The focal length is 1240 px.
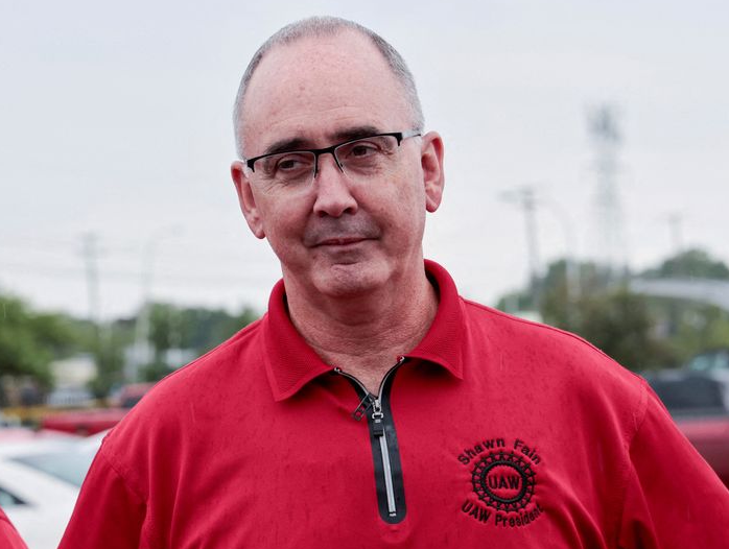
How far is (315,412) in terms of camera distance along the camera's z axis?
98.5 inches

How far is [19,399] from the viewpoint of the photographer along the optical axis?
6218 cm

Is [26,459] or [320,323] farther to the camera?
[26,459]

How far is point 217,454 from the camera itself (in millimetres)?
2515

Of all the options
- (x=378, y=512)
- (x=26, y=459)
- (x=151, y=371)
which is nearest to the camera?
(x=378, y=512)

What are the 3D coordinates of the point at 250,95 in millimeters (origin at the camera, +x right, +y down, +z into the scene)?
(-243, -380, 2635)

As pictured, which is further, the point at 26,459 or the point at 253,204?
the point at 26,459

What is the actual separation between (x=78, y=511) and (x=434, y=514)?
2.45 ft

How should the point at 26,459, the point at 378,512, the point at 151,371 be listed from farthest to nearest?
the point at 151,371, the point at 26,459, the point at 378,512

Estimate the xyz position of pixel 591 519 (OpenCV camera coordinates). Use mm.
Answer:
(451, 486, 2455)

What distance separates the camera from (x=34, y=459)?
8.52 meters

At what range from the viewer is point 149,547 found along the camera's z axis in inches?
98.9

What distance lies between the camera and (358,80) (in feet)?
8.41

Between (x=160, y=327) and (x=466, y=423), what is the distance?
5323 cm

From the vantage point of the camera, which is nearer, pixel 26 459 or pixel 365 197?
pixel 365 197

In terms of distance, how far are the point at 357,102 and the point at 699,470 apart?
103cm

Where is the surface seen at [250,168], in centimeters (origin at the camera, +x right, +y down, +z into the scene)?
(-24, -22, 261)

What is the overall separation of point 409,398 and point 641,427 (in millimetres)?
482

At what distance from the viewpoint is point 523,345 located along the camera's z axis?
265 centimetres

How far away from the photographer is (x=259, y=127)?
259cm

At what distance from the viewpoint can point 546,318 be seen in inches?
1551

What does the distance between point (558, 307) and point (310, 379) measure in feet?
120

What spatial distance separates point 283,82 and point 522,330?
739 mm
